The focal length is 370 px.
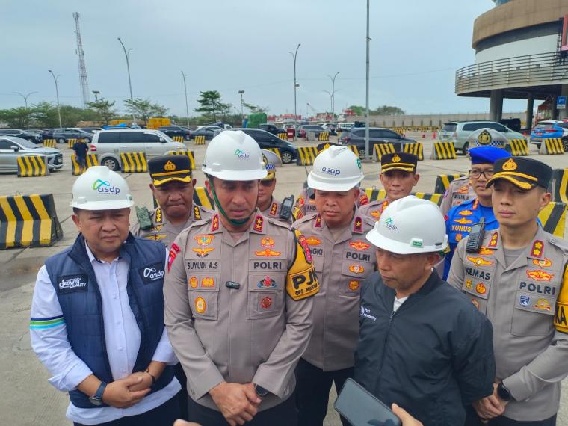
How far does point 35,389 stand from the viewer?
327 cm

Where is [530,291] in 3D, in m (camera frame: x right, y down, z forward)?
(1.20, 0.38, 1.81)

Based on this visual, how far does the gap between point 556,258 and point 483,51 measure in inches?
1790

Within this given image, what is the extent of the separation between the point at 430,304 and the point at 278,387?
779mm

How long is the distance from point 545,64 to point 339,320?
37406 millimetres

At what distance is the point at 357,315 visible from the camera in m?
2.31

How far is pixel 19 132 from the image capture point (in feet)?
106

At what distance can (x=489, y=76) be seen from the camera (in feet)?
113

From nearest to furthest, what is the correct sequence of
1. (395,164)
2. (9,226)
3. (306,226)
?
(306,226) → (395,164) → (9,226)

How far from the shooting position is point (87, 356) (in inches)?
73.5

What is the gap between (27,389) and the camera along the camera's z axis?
3266mm

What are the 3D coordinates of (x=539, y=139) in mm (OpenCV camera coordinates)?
(12721, -3669, 18453)

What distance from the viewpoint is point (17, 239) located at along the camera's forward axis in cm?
694

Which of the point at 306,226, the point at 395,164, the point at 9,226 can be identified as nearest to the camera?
the point at 306,226

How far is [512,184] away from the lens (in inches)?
75.4

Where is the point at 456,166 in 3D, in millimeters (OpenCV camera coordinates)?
(7183, -1948, 15438)

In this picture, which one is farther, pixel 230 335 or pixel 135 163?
pixel 135 163

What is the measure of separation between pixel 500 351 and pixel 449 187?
2.27 metres

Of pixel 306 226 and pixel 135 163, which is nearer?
pixel 306 226

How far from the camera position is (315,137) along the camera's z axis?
3612 centimetres

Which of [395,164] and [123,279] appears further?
[395,164]

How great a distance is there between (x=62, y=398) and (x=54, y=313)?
6.30ft

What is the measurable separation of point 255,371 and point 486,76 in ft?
133
